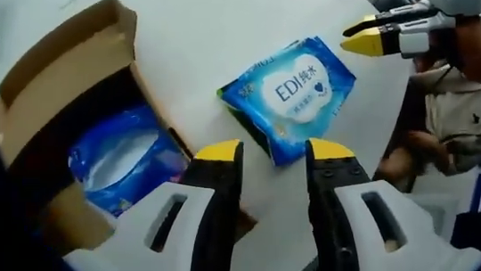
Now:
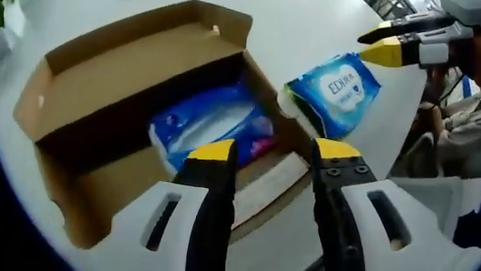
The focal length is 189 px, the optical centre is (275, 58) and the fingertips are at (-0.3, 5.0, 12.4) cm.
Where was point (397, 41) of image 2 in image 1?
[377, 31]
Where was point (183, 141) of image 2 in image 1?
[94, 178]
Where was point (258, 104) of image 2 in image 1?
[162, 132]
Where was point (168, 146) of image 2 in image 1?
[83, 184]
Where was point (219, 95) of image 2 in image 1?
[119, 123]
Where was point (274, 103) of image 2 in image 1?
[172, 134]
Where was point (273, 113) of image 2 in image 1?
[180, 144]
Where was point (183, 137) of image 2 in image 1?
[92, 174]
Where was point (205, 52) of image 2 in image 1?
[97, 69]
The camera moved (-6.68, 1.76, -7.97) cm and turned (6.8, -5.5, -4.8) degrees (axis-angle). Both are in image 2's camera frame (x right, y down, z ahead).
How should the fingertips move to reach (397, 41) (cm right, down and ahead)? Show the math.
Match in image 1: (377, 31)
Lens distortion: too large to triangulate
Estimated depth ≈ 15.7 cm
Right of the camera ≈ 12.1 cm
Down from the camera ≈ -1.6 cm
Offset = (right, down, depth) - fingertips = (12.1, -1.6, 15.7) - (-0.3, 5.0, 12.4) = (12.4, -6.6, 3.3) cm
Is that point where the fingertips would close? no
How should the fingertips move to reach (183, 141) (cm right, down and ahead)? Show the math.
Match in image 1: (94, 178)
Lens distortion: too large to triangulate
Estimated depth ≈ 15.9 cm
Right of the camera ≈ -9.1 cm
Down from the camera ≈ 8.3 cm
Offset = (right, down, depth) - fingertips = (-9.1, 8.3, 15.9) - (-0.3, 5.0, 12.4) = (-8.8, 3.3, 3.5) cm
Is that point where the fingertips would close? no
